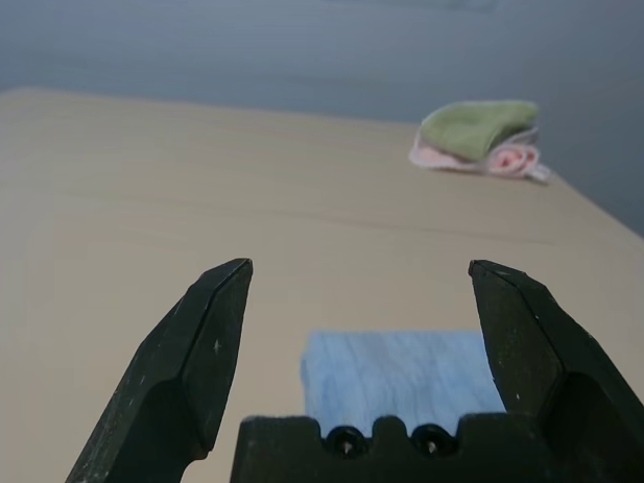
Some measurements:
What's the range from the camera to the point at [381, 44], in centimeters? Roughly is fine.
117 centimeters.
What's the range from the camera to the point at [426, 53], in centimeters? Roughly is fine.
117 centimeters.
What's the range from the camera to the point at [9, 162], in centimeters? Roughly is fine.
55 centimeters.
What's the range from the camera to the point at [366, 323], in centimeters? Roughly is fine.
30 centimeters.
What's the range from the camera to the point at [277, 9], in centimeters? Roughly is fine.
114 centimeters.
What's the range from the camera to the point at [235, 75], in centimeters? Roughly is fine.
124 centimeters.
